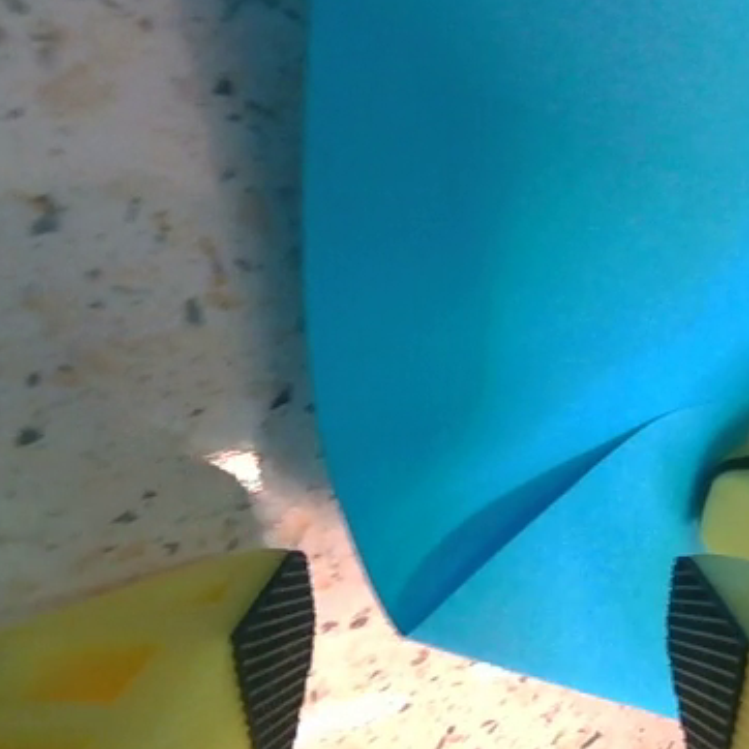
Operator question: how far should I jog the arm left/right and up/down to center on the bright blue pointed paper plane near (x=615, y=25)? Round it.
Right 2 centimeters, up 6 centimeters
